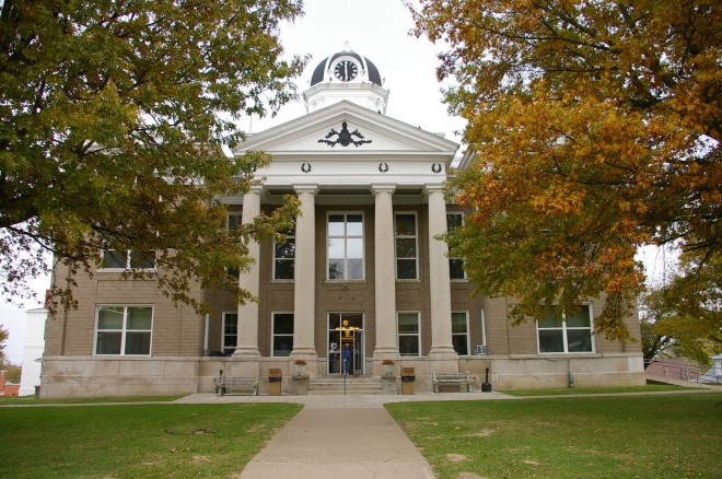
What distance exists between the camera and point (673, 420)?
13.4 metres

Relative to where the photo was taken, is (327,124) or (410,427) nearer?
(410,427)

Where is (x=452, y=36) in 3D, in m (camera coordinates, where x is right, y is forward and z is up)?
(1.92, 13.05, 4.27)

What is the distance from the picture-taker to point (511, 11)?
12539 mm

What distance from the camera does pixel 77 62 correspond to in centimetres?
988

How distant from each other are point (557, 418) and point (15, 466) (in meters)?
10.9

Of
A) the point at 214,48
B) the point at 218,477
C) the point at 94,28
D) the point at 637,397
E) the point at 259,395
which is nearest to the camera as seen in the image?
the point at 218,477

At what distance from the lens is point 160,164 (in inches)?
471

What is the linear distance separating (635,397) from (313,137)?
55.0ft

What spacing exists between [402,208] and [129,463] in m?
23.0

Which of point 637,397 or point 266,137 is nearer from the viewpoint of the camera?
point 637,397

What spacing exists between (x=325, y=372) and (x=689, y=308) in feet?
55.3

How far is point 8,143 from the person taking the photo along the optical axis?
388 inches

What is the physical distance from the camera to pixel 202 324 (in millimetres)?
28094

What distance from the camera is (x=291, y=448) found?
34.1 ft

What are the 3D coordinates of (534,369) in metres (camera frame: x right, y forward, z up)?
(7.65, 27.36, -5.72)

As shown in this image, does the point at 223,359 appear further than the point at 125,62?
Yes

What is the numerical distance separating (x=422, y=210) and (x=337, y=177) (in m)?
5.29

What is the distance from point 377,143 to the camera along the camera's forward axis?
2822 centimetres

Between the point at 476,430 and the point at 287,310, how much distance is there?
18615mm

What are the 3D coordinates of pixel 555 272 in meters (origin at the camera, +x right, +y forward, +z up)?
(3.52, 11.24, -0.60)

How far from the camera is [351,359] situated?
29.3 m

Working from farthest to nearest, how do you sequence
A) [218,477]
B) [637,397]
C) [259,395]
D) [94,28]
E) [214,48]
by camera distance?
[259,395] → [637,397] → [214,48] → [94,28] → [218,477]
